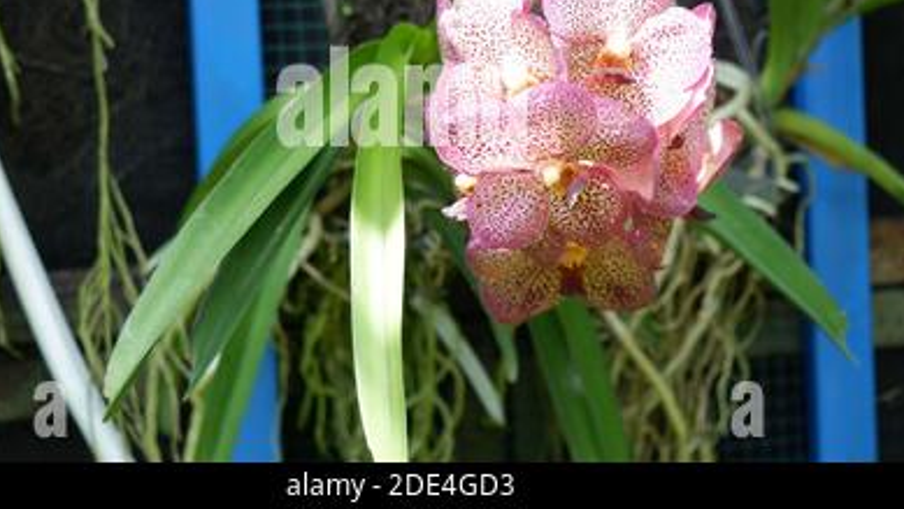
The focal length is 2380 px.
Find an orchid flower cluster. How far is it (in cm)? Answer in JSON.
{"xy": [572, 126], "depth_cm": 82.2}
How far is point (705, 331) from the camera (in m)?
1.159
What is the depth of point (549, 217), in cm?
83.8
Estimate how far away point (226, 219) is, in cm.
90.3
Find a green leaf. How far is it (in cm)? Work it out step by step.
Position in the image: (382, 280)
Endpoints: (377, 461), (396, 29)
Size in pixels = √((396 - 377)² + (461 - 29)²) = 432 px
Real size ≈ 15.9 cm
Depth = focal length · real size / size in pixels = 2380 · 15.9 / 432 = 87.6 cm
